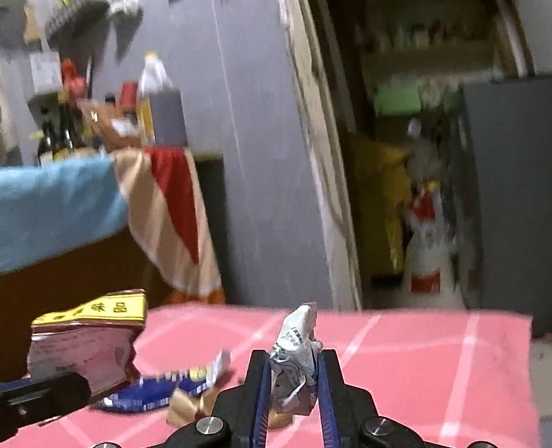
Of pixel [213, 430] and pixel [489, 345], the one nearer the lens is pixel [213, 430].
Comparing pixel [152, 62] with pixel [125, 265], the nearer to the camera is pixel [125, 265].
Measured from the camera, pixel [392, 137] is 169 centimetres away.
The estimated depth of pixel [378, 62] from the camera is 174 centimetres.
Pixel [359, 34] has a depth from the camera of 174 centimetres.
Pixel [392, 137] and pixel [378, 62] sit about 47 centimetres from each other.
